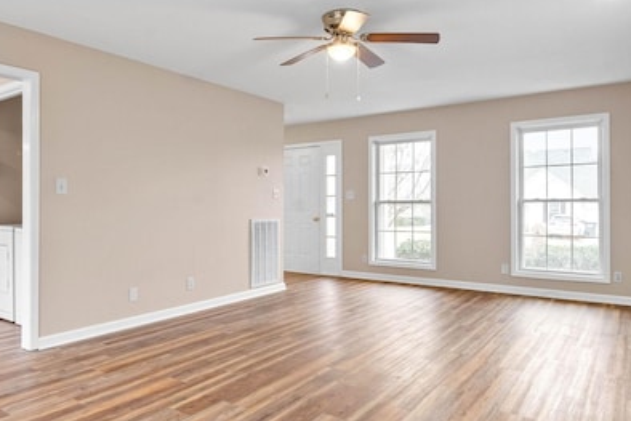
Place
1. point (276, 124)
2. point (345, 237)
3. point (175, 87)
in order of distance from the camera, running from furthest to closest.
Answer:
1. point (345, 237)
2. point (276, 124)
3. point (175, 87)

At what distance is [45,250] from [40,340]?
689 mm

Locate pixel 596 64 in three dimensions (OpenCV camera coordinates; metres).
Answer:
(2.65, -1.40, 5.02)

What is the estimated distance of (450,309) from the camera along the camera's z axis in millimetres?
5389

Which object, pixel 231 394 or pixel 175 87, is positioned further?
pixel 175 87

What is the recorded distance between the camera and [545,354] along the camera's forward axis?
12.7ft

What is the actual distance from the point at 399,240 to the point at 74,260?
15.7 ft

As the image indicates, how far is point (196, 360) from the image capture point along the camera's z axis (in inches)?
134

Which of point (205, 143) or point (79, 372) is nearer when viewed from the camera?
point (79, 372)

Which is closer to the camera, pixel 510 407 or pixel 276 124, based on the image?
pixel 510 407

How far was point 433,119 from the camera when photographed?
698 centimetres

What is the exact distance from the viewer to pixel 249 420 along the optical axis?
2522 millimetres

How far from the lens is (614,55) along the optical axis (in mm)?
4716

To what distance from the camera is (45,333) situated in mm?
3585

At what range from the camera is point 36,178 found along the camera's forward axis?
11.5 ft

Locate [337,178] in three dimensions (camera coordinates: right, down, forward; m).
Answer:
(0.30, -0.51, 7.80)

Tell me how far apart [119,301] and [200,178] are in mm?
1569

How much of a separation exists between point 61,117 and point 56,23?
0.73 metres

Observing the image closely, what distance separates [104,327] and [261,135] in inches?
119

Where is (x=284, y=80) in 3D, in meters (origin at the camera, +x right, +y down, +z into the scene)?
(-0.36, -1.41, 5.26)

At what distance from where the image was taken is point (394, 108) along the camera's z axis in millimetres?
6923

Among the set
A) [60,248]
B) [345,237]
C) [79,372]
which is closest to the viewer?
[79,372]

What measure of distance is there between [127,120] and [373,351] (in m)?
2.89
